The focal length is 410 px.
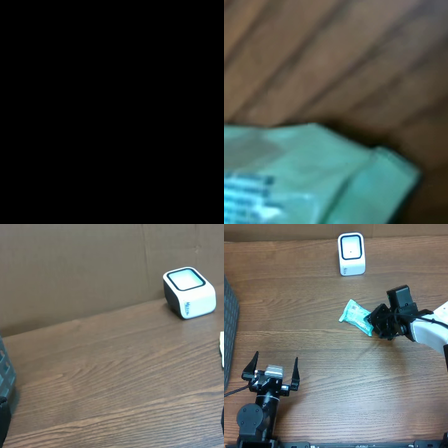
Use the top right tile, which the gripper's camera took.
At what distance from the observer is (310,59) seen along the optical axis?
0.272 ft

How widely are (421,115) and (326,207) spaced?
0.077 ft

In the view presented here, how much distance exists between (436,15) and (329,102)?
0.085ft

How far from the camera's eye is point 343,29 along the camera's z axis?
78 mm

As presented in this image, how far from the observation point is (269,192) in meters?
0.074

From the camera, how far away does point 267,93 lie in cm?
9.1

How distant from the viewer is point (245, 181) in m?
0.077

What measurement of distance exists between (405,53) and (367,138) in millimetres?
19

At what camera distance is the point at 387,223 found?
0.076 meters

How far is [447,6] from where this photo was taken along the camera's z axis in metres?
0.068

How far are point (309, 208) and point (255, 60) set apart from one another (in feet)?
0.119

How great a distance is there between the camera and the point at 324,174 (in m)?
0.074

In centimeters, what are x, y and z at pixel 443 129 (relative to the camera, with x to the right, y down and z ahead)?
(1.8, 0.3, 7.5)

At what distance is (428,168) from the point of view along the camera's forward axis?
7.8 centimetres

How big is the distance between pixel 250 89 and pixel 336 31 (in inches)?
1.03

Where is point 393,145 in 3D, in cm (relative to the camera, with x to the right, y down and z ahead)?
(1.1, 0.7, 8.0)

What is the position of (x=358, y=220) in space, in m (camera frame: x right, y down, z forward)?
(0.004, 0.020, 0.074)

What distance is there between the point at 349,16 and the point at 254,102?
3.1 cm
